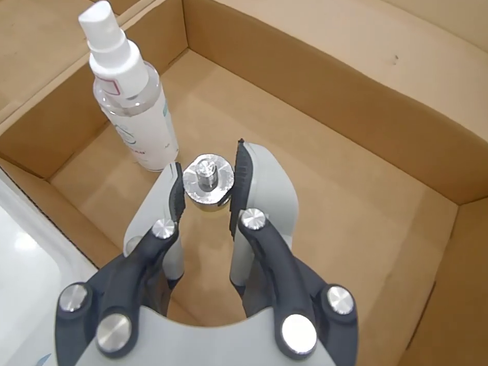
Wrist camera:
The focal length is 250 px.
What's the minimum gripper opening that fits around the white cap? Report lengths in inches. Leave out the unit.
1
